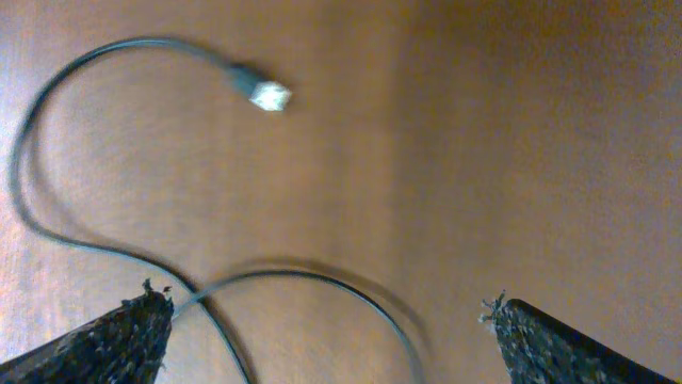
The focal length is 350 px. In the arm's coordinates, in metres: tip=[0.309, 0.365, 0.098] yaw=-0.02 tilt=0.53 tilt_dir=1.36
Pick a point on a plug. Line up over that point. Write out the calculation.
Plug: pixel (263, 91)
Going straight down, the gripper lands at: (320, 262)
Gap right in the image ≈ -0.034 m
Gap up in the image ≈ 0.099 m
Image right, in the arm's axes = (cos(yaw), sin(yaw)) = (cos(-0.02), sin(-0.02)) = (1.000, -0.020)
Image up, in the arm's axes = (-sin(yaw), cos(yaw)) = (0.020, 1.000)
Move = gap right · image right + gap up · image up = -0.034 · (1.000, -0.020) + 0.099 · (0.020, 1.000) = (-0.032, 0.100) m
Target = tip + move = (0.309, 0.365) + (-0.032, 0.100) = (0.277, 0.465) m
Length of the move = √((-0.032)² + 0.100²) = 0.105 m
Lined up before the move (within 0.02 m)? 0.105 ≥ 0.02, so no
